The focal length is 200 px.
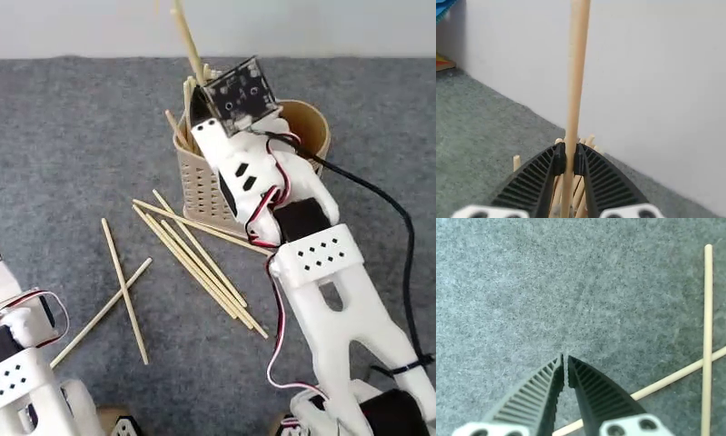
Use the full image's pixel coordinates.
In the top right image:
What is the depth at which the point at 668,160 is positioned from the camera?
404 millimetres

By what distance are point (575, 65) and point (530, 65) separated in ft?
1.24

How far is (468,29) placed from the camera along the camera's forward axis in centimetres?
47.6

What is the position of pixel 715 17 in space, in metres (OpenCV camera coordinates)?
(0.179, -0.126, 0.281)

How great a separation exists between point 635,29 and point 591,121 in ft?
0.67

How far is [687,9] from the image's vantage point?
291mm

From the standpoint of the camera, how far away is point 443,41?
1.719 ft

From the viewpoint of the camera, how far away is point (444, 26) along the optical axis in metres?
0.50

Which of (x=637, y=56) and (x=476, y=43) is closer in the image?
(x=637, y=56)

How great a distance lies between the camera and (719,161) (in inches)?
14.29

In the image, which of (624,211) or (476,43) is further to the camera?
(476,43)

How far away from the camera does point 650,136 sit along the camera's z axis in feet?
1.30

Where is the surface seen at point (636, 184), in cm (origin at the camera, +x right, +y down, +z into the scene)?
(9.8, 14.5, 39.5)

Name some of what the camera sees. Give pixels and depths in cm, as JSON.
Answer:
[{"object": "white wall", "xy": [662, 90], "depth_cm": 35.1}]

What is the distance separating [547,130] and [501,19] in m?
0.25

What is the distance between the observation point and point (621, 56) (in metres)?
0.36

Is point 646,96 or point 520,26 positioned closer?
point 646,96

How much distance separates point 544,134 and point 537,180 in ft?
1.13
